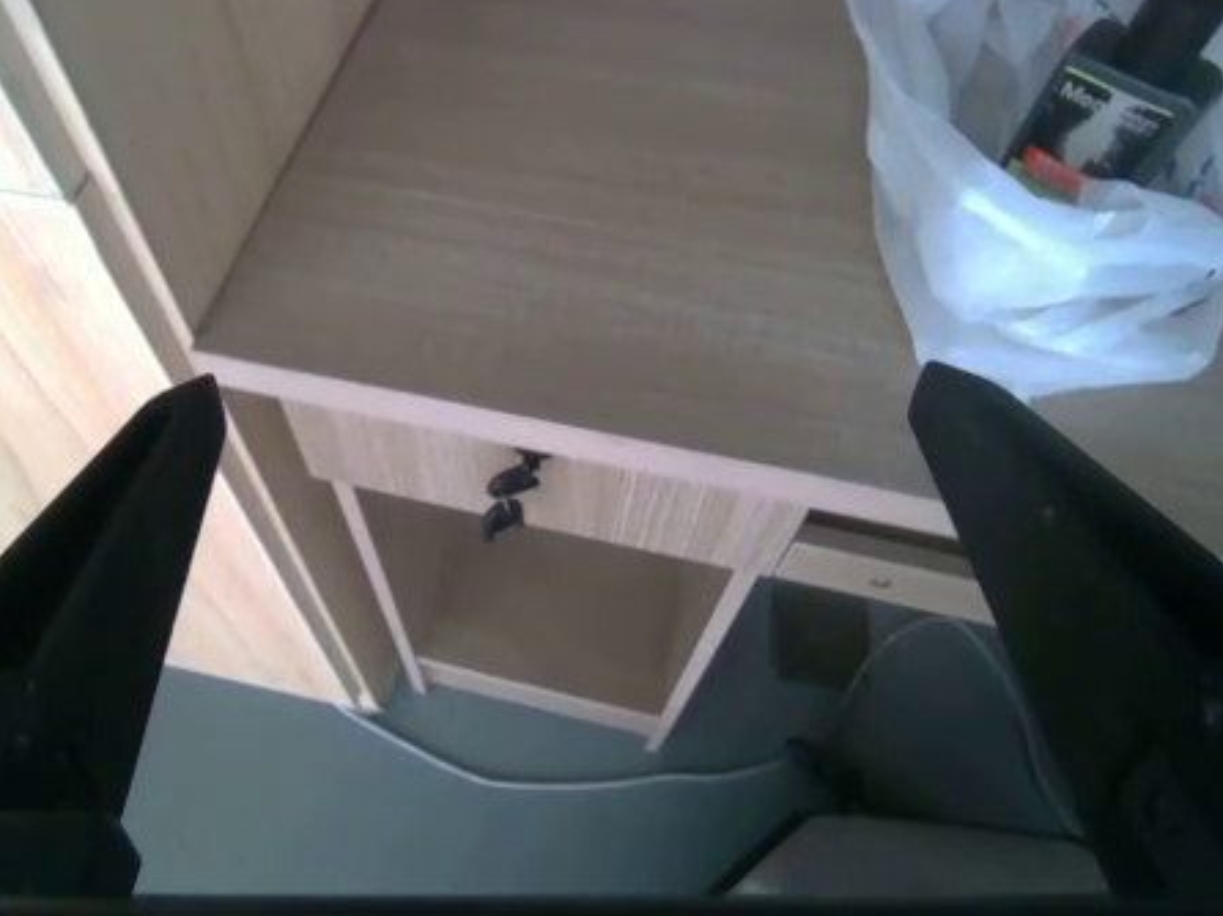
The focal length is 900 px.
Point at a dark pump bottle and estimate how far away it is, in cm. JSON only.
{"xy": [1133, 89], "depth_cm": 36.7}
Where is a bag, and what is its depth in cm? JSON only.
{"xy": [1062, 297], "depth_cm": 35.1}
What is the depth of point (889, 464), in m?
0.387
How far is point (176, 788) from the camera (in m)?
0.933
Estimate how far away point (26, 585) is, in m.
0.090
